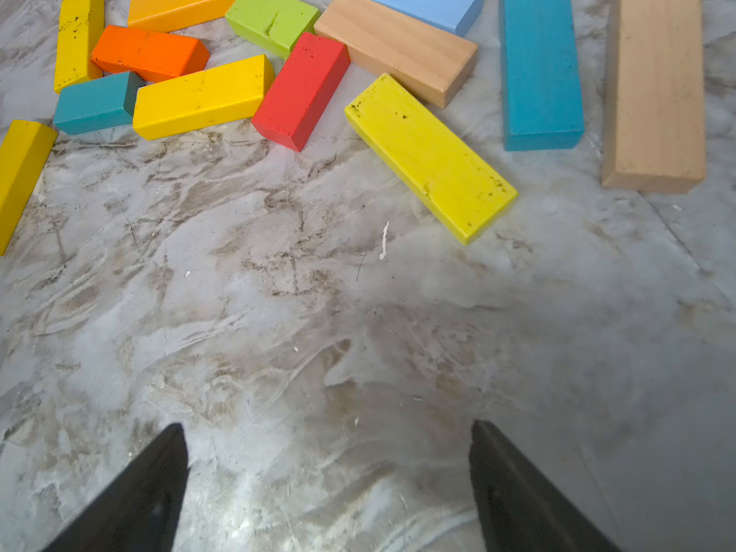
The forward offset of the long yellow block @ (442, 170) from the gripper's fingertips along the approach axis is 9.7 centimeters.
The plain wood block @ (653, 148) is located 16.0 centimeters from the end effector's fingertips.
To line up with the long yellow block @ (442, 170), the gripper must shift right.
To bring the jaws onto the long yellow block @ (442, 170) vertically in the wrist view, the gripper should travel 4.0 centimeters up.
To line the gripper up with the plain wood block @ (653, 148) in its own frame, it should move 12.7 centimeters right and 5.3 centimeters up.
